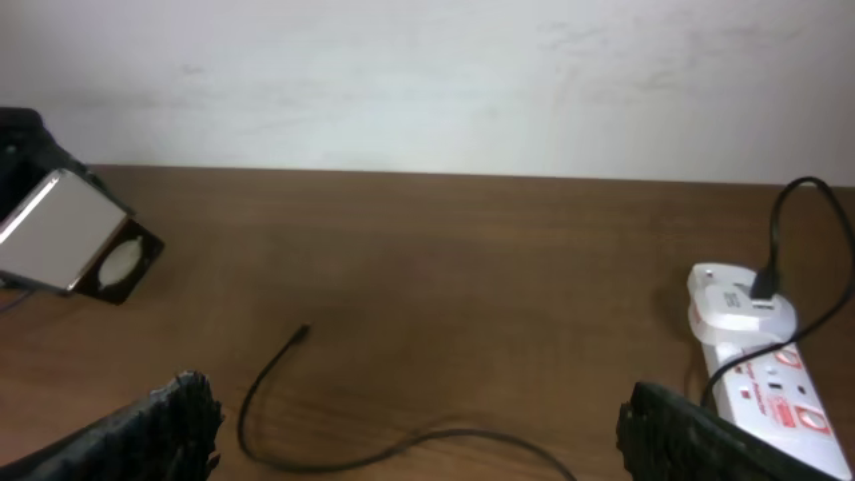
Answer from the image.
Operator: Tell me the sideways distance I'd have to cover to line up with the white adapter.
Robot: Right 26.0 cm
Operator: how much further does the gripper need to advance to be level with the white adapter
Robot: 17.6 cm
